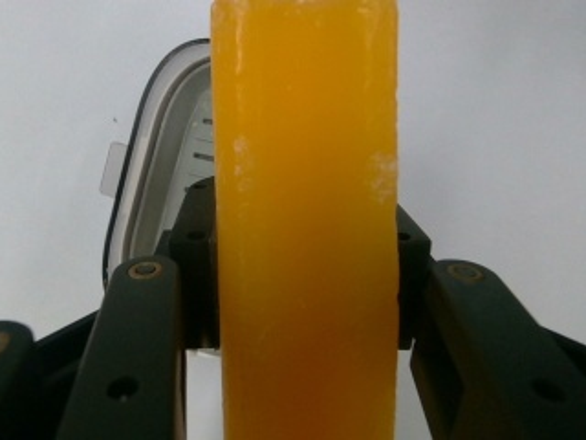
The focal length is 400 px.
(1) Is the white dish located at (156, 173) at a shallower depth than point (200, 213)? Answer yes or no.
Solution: no
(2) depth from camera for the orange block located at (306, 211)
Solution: 2.8 inches
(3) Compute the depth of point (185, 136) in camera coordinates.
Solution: 7.1 inches
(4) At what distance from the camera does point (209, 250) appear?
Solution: 3.2 inches
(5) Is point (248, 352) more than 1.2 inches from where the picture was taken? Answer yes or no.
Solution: yes
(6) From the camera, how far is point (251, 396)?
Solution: 3.0 inches
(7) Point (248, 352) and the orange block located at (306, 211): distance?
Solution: 1.1 inches
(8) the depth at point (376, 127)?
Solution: 2.9 inches
